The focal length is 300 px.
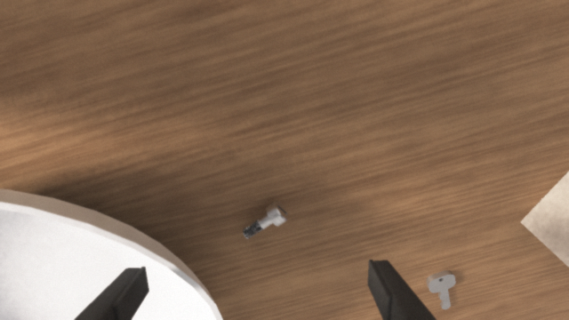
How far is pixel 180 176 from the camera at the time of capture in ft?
0.447

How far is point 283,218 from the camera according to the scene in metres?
0.143

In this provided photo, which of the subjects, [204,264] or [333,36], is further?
[204,264]

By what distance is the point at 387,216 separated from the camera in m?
0.168

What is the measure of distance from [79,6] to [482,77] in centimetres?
15.5

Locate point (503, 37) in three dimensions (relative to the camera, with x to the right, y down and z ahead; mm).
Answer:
(87, -49, 119)

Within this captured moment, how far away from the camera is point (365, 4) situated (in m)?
0.106

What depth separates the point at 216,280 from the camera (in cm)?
18.1

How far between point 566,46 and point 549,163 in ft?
0.217

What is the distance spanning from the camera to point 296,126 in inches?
5.10

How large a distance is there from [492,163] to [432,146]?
0.039m

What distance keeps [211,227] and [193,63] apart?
0.279ft

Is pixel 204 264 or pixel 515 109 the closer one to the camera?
pixel 515 109

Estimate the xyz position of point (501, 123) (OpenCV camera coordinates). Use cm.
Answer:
(10.4, -1.8, 14.2)

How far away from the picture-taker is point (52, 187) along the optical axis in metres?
0.131

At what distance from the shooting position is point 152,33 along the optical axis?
103 mm

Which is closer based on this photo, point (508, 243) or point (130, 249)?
point (130, 249)
